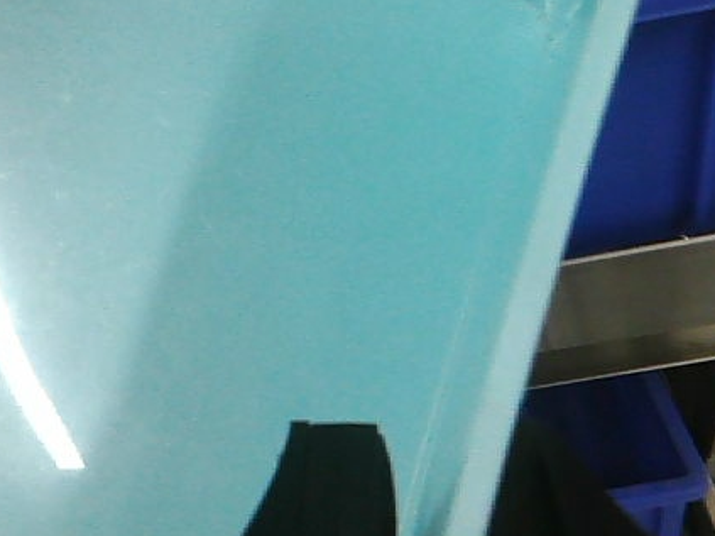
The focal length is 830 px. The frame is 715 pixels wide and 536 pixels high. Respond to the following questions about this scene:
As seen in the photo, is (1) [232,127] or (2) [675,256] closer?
(1) [232,127]

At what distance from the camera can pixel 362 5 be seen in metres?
0.205

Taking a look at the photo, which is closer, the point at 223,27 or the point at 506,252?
the point at 506,252

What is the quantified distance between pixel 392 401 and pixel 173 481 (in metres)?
0.049

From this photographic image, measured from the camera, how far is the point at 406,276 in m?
0.193

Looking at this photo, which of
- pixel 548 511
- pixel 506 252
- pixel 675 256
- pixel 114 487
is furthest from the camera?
pixel 675 256

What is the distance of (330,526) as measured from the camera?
0.084m

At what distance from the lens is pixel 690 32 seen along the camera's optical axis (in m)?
0.383

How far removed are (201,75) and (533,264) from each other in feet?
0.388

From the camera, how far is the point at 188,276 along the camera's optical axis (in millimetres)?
194

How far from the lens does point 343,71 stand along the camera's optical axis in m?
0.202

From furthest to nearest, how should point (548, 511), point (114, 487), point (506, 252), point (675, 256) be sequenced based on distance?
point (675, 256) → point (114, 487) → point (506, 252) → point (548, 511)

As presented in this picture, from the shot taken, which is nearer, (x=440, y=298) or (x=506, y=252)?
(x=506, y=252)

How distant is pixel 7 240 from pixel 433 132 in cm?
9.9

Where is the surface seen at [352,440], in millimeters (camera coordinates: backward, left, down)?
(-101, 1, 21)

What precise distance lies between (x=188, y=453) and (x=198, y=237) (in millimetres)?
49

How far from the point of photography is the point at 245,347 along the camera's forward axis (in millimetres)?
190

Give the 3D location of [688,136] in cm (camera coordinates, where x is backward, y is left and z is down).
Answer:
(-42.7, -17.3, -6.9)

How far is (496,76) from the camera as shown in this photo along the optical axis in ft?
0.638

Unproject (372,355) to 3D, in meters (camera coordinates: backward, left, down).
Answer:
(-0.187, -0.003, 0.020)

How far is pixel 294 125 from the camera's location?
0.201 m

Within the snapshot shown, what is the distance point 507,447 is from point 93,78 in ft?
0.478

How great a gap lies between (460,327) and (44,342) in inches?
3.59
